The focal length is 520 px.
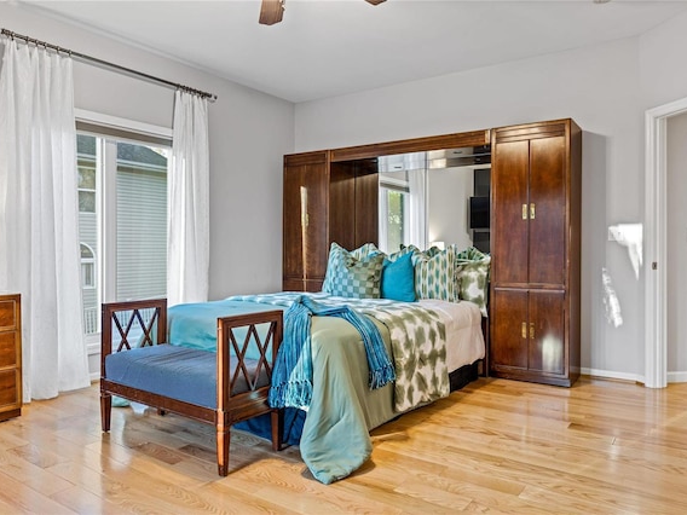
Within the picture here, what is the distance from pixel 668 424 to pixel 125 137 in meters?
4.40

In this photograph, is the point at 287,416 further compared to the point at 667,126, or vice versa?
the point at 667,126

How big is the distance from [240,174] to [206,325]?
2.51m

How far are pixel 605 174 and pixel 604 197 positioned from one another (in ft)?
0.62

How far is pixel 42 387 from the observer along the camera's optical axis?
361 centimetres

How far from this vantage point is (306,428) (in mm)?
2512

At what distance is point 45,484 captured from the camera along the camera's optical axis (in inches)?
90.6

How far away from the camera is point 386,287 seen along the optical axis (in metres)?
4.16

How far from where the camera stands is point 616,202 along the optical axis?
4.19 metres

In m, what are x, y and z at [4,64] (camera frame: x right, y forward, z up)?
(-2.27, 3.48, 1.29)

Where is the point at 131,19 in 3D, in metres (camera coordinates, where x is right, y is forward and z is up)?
(-1.56, 3.81, 1.74)

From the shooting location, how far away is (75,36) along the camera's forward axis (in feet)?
12.8

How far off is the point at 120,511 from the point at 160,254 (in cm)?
291

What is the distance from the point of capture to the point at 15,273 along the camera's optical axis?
3517mm

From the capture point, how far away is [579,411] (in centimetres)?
337

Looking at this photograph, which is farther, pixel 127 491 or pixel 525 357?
pixel 525 357

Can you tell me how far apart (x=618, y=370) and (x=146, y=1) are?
177 inches

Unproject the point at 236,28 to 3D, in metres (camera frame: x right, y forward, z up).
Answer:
(-0.81, 3.93, 1.74)

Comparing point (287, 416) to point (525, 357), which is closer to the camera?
point (287, 416)

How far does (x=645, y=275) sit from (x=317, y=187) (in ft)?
10.1

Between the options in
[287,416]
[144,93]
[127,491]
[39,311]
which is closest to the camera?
[127,491]

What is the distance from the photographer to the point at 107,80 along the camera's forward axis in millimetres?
4122

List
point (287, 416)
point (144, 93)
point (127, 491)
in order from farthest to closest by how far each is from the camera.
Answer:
point (144, 93) > point (287, 416) > point (127, 491)
